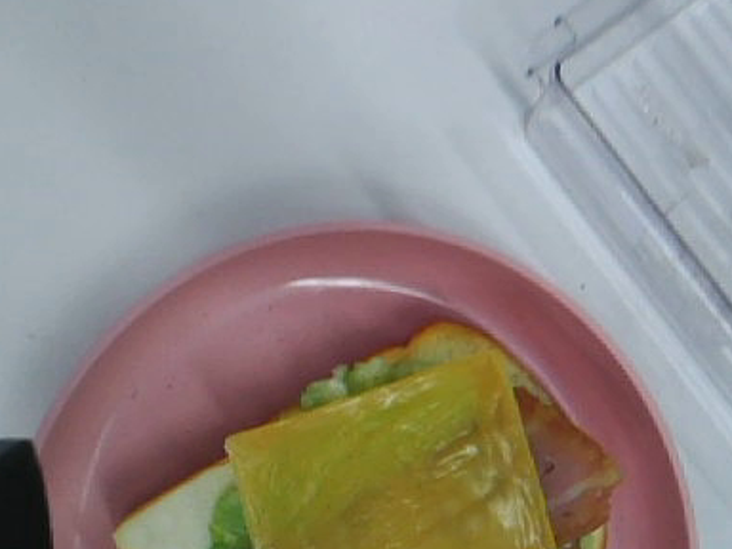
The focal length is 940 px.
<question>Tell me how far into the scene the surface at 355,25 sits, measured from the camera. Use centimeters. Digits only.</question>
<answer>34.9</answer>
<question>What's the depth of the surface at 637,248 in this frame? Use centimeters. Digits only.</question>
<answer>35.2</answer>
<question>How far does the camera sit from the surface at 92,79? Use centimeters. Digits only.</question>
<answer>32.9</answer>
<question>How far off is the surface at 637,248 from the surface at 355,25? Use centimeters. Digits only.</question>
<answer>13.5</answer>
<question>distance camera the surface at 649,212
Use centimeters. Digits only.</question>
<answer>30.3</answer>
<question>Say the depth of the surface at 466,208. Use centimeters. Digits only.</question>
<answer>34.6</answer>
<question>What's the camera's distance to the surface at 172,336? Use centimeters. Digits only.</question>
<answer>30.8</answer>
